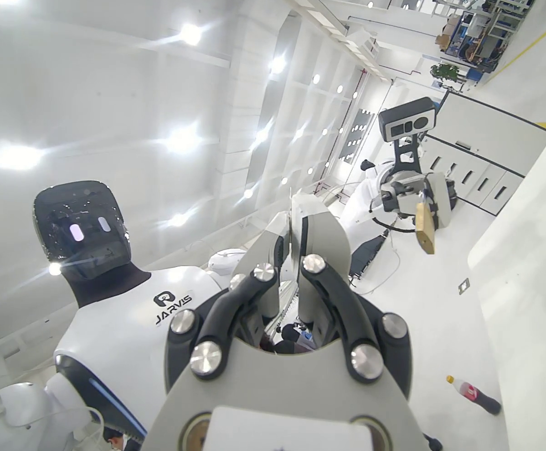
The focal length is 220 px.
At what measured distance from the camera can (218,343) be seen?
0.065 meters

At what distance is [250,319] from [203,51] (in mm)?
3718

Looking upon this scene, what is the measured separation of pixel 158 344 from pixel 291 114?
4943 mm

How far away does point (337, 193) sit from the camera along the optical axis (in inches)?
253.60

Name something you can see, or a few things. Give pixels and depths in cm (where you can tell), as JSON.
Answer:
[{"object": "cola bottle", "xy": [475, 393]}, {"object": "padlock", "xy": [424, 229], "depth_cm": 19.8}]

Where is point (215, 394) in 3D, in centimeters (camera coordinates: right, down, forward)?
(-1.4, 4.1, 5.5)

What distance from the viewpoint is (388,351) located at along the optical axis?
0.064 meters

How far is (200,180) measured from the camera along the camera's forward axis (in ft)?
12.775

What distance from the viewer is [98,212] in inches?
19.12

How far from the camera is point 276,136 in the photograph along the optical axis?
14.963 feet

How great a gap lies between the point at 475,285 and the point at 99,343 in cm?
71.1

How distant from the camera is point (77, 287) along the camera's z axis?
45.7 centimetres

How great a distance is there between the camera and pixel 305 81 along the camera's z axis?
4281 millimetres

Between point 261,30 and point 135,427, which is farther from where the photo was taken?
point 261,30

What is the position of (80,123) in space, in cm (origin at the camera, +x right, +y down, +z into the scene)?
(-216.1, -113.5, 230.2)

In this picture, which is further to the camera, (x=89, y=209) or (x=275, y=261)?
(x=89, y=209)

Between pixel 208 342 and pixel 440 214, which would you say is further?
pixel 440 214

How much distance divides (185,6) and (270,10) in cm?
132.1
